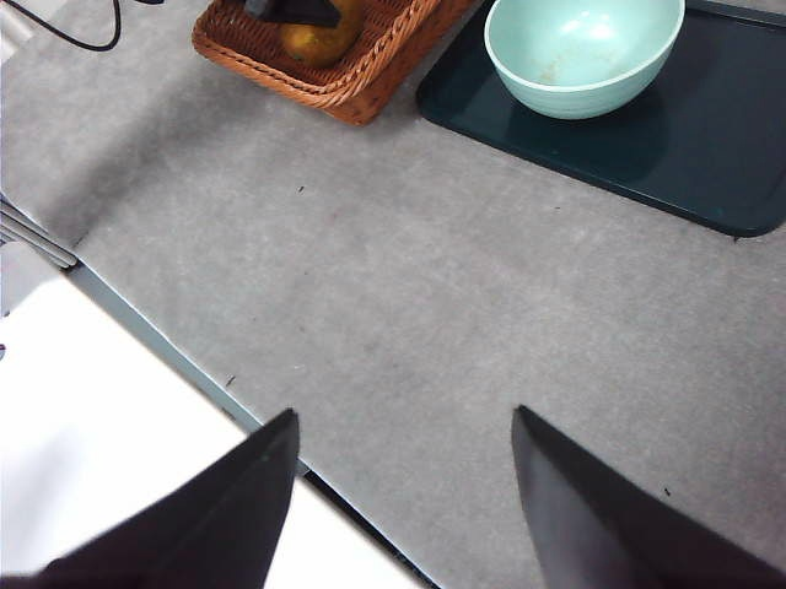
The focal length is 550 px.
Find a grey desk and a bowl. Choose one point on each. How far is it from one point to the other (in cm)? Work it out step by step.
Grey desk: at (407, 281), depth ≈ 37.4 cm
Bowl: at (585, 48), depth ≈ 40.4 cm
Offset across the image ≈ 21.4 cm
Depth offset = 40.4 - 37.4 = 3.0 cm
Straight-line distance = √(offset across the image² + depth offset²) = √(21.4² + 3.0²) = 21.6 cm
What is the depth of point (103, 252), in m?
0.474
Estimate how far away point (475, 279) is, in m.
0.359
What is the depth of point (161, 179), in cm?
49.1
